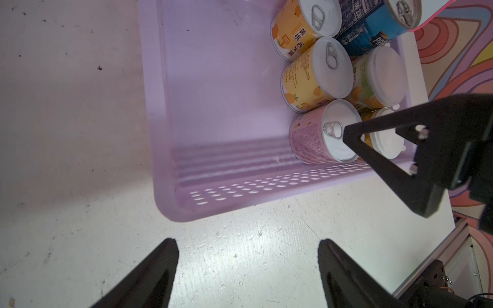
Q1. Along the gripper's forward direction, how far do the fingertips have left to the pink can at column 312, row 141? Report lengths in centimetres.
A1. About 13.7 centimetres.

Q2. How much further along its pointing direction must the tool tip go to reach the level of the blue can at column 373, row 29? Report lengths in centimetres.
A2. 19.6 centimetres along the approach axis.

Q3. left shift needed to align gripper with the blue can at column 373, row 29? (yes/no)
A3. no

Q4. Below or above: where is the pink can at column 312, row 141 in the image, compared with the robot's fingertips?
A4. The pink can at column 312, row 141 appears above the robot's fingertips in the image.

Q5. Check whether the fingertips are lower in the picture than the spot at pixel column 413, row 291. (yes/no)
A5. No.

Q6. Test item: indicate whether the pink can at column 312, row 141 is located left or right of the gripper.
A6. Right for the pink can at column 312, row 141.

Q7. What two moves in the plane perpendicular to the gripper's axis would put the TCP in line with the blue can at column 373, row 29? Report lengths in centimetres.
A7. It's 15.9 centimetres to the right and 11.9 centimetres up in the gripper's frame.

